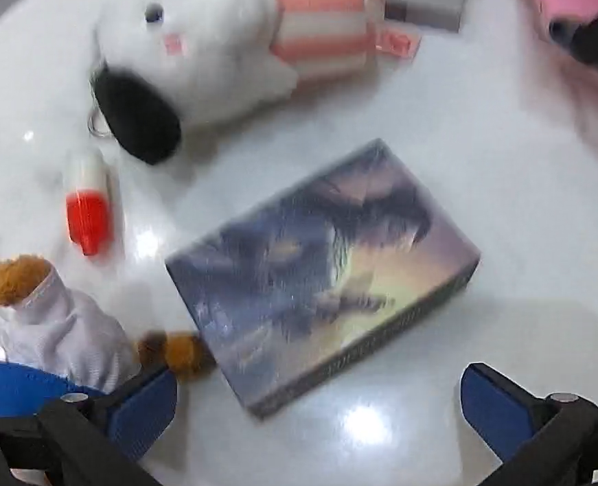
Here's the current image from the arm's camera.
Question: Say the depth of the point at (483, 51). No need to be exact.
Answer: 26 centimeters.

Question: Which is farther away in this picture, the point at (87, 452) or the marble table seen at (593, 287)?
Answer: The marble table seen at (593, 287).

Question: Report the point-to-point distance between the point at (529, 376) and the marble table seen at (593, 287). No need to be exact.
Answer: 5 centimeters.

